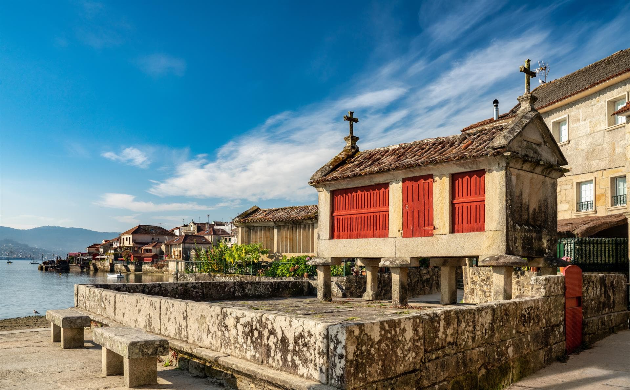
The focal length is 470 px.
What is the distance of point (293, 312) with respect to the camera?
8961mm

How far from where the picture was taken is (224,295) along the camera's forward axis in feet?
41.2

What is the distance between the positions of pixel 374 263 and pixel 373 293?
105 cm

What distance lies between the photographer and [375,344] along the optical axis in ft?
14.8

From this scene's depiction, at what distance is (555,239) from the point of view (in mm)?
9539

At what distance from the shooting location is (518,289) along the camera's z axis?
1322 cm

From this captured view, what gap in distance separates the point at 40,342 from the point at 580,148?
63.7ft

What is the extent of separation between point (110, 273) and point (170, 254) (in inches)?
400

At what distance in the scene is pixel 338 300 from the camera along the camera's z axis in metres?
12.7

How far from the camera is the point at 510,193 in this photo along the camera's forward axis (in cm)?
841

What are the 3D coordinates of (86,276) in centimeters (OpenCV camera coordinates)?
(-3498, 1249, 7169)

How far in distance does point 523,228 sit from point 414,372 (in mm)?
4829

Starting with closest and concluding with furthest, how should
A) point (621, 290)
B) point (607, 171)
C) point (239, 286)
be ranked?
point (621, 290), point (239, 286), point (607, 171)

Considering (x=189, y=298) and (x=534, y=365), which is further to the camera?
(x=189, y=298)

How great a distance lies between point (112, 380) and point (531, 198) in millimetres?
7761

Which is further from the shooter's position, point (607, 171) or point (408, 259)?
point (607, 171)

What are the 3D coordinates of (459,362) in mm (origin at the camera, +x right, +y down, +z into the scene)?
(1715, 1994, 5578)

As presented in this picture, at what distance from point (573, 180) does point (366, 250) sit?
12591mm

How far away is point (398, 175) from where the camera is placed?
10.2m

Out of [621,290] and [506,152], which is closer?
[506,152]

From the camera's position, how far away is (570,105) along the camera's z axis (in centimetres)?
1956

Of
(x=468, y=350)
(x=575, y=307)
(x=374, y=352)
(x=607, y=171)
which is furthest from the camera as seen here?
(x=607, y=171)

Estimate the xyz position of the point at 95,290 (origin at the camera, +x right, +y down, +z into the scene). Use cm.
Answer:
(-451, 197, 966)
